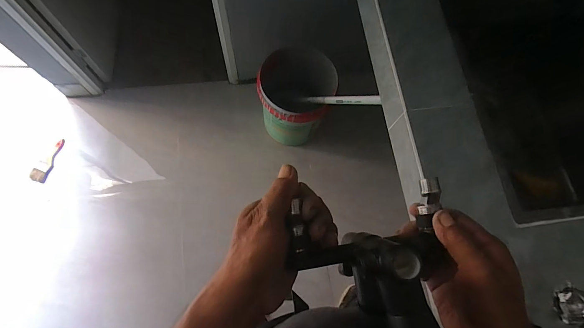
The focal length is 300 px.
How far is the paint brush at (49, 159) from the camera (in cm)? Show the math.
Edges: (62, 138), (38, 182)
Physical size parallel to the image plane ≈ 22.6 cm
Size in pixels = √((62 - 38)² + (182 - 138)²) = 50 px
Distance from the camera = focal length × physical size / size in pixels = 300 × 22.6 / 50 = 135.6 cm
